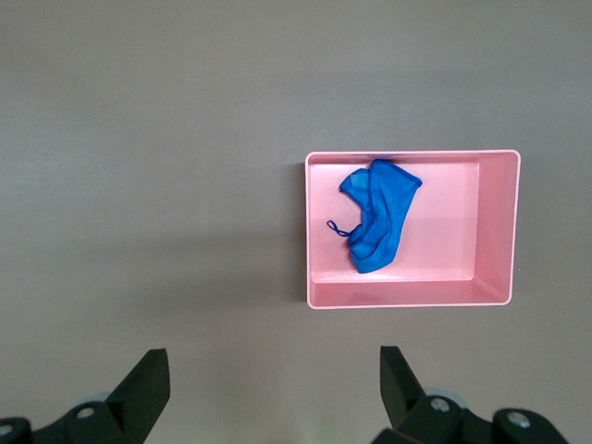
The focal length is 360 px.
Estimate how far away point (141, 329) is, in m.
0.668
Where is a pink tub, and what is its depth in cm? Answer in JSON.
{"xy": [455, 254], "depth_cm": 64.7}
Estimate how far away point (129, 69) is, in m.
0.605
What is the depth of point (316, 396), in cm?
68.6
